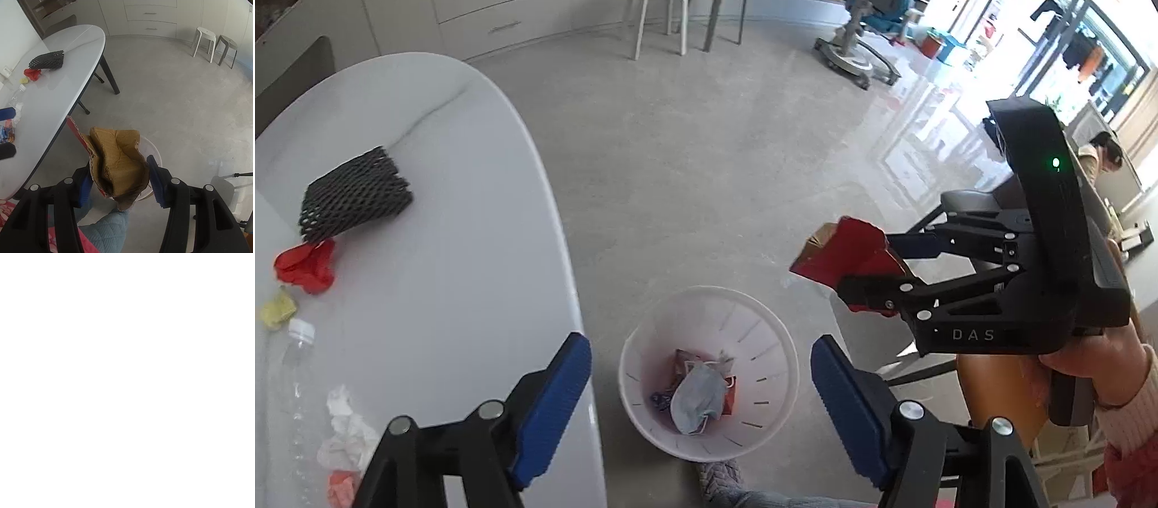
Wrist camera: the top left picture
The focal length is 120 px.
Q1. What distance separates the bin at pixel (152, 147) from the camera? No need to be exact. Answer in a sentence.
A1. The bin at pixel (152, 147) sits about 0.42 metres away.

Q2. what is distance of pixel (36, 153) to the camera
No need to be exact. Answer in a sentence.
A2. The camera is 0.22 metres from pixel (36, 153).

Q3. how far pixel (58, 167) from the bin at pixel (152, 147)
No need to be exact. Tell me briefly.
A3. About 0.99 metres apart.

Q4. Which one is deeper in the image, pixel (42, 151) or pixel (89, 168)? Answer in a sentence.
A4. Pixel (42, 151) is deeper.

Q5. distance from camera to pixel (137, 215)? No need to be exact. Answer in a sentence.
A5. That's 0.73 metres.

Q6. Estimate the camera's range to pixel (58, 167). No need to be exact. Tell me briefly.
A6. 0.98 metres.

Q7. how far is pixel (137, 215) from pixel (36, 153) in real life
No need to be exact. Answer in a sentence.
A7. My estimate is 0.85 metres.

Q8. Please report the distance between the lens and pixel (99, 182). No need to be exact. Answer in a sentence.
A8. Pixel (99, 182) sits about 0.09 metres away.

